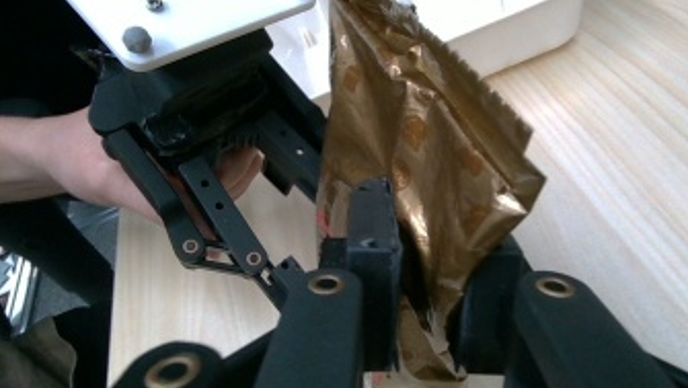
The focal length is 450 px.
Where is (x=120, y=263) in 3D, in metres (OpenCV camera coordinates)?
(-0.158, 0.049, 0.325)

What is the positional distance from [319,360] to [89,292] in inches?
24.19

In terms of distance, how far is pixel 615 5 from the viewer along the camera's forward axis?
0.302 metres

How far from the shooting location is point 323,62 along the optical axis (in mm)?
372

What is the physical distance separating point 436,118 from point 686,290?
0.185 meters

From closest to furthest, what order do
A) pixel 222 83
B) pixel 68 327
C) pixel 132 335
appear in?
pixel 222 83, pixel 132 335, pixel 68 327

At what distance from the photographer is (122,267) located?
322mm

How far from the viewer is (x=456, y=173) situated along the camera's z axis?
7.6 centimetres

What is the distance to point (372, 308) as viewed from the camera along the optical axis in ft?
0.257

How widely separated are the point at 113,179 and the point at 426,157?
0.183m

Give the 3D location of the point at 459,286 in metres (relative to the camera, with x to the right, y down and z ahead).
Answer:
(0.020, 0.016, 0.078)

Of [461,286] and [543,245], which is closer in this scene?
[461,286]

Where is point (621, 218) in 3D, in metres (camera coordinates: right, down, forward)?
(0.141, 0.013, 0.219)

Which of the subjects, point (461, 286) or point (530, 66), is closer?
point (461, 286)

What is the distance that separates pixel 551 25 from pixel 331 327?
10.84 inches

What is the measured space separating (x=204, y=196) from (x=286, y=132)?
0.149 feet

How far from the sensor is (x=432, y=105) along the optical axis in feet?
0.264

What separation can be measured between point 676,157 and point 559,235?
77 millimetres

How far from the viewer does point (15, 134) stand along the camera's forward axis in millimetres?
253

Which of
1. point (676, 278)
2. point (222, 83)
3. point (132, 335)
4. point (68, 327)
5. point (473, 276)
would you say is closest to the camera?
point (473, 276)

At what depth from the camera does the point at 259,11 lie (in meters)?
0.141

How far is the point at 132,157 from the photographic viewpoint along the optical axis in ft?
0.544

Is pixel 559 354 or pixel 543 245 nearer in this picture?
pixel 559 354
